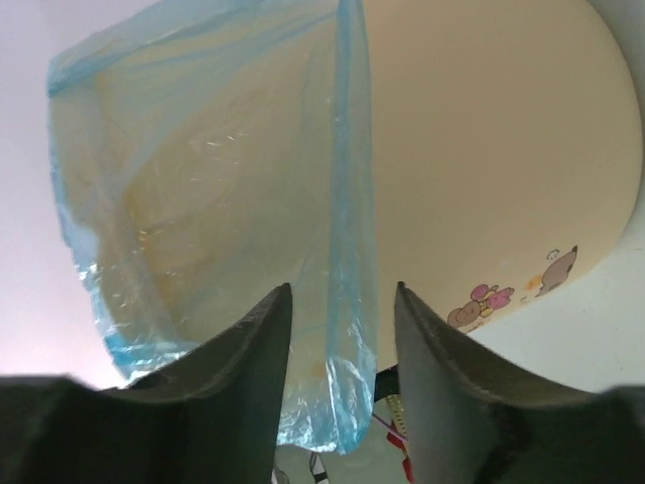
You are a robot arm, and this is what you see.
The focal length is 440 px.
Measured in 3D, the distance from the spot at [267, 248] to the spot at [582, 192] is 6 inches.
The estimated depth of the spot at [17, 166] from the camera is 32 inches.
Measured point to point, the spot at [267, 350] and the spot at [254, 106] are 4 inches apart.
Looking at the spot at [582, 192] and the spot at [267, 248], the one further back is the spot at [582, 192].
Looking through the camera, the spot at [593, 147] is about 8 inches away.
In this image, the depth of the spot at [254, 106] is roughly 6 inches.
